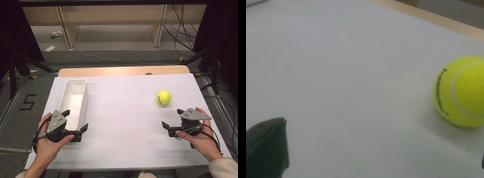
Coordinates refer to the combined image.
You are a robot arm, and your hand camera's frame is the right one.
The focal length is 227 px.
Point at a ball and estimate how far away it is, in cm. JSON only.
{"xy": [471, 92], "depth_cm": 19.1}
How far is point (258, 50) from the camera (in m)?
0.300
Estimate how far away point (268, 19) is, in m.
0.362
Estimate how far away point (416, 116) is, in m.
0.238
